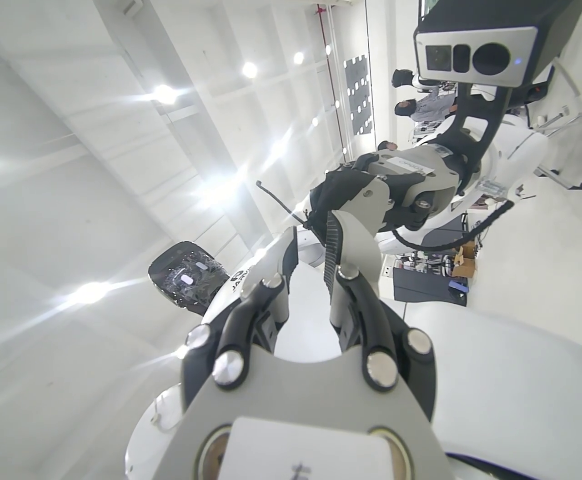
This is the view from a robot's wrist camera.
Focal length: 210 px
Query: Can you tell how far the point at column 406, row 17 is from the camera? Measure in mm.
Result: 4979 millimetres from the camera.
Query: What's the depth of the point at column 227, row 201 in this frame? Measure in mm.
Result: Roughly 4850 millimetres from the viewpoint.
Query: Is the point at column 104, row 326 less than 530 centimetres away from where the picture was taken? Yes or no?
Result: yes
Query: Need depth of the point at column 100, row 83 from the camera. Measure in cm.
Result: It's roughly 295.7 centimetres from the lens.
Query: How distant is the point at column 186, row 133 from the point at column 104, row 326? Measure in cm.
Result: 350.9 centimetres or so.
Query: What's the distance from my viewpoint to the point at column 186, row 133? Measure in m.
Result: I'd estimate 3.916 metres.
